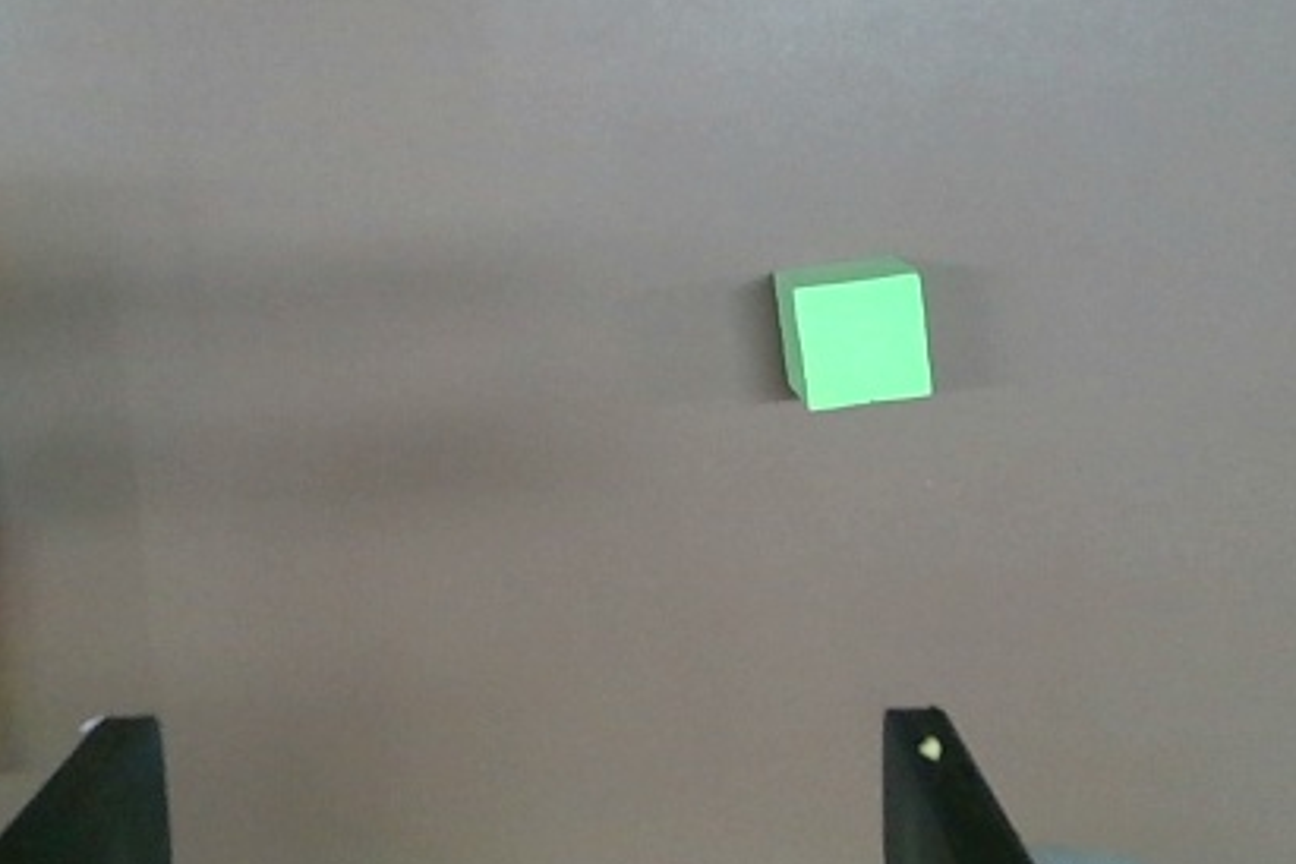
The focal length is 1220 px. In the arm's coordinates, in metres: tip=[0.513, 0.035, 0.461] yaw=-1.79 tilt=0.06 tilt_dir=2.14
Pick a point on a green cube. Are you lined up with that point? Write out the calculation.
Green cube: pixel (849, 316)
Spot straight below the gripper: (618, 255)
Gap right in the picture ≈ 0.108 m
Gap up in the picture ≈ -0.022 m
Picture right, in the arm's axes = (cos(yaw), sin(yaw)) = (cos(-1.79), sin(-1.79)) = (-0.217, -0.976)
Picture up, in the arm's axes = (-sin(yaw), cos(yaw)) = (0.976, -0.217)
Move = gap right · picture right + gap up · picture up = 0.108 · (-0.217, -0.976) + (-0.022) · (0.976, -0.217) = (-0.045, -0.101) m
New position = tip + move = (0.513, 0.035) + (-0.045, -0.101) = (0.468, -0.066) m
Length of the move = √((-0.045)² + (-0.101)²) = 0.111 m
Lined up (within 0.02 m)? 0.111 ≥ 0.02, so no
